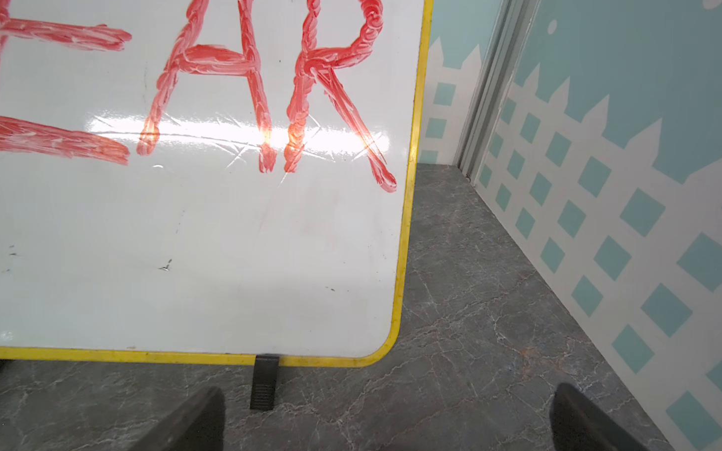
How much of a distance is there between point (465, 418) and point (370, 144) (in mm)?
177

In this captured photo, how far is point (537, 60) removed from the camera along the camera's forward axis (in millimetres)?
399

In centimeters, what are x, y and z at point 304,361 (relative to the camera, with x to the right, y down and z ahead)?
(-3.4, 7.8, 21.2)

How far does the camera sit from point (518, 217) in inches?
16.97

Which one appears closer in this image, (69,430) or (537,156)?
(69,430)

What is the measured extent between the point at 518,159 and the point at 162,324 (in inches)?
16.68

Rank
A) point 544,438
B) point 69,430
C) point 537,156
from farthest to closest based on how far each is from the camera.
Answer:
point 537,156
point 544,438
point 69,430

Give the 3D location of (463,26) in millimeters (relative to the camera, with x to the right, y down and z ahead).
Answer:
(145, -259, 452)

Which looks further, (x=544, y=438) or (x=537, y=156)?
(x=537, y=156)

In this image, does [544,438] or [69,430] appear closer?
[69,430]

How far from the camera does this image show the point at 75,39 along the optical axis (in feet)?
0.654

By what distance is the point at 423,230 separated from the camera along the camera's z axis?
37.3cm

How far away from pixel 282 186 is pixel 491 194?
0.374 metres

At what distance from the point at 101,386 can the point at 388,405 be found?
168mm

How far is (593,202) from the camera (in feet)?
1.040

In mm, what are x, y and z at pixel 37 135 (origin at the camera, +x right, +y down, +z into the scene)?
(-176, -46, 198)

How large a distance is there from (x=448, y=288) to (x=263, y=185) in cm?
18.6

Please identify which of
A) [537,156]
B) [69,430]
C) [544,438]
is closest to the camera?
[69,430]

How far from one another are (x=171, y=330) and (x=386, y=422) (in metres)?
0.138

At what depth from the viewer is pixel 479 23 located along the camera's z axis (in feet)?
1.487

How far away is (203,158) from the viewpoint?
208mm

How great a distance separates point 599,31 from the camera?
31.3 centimetres

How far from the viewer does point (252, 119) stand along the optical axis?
0.211 metres
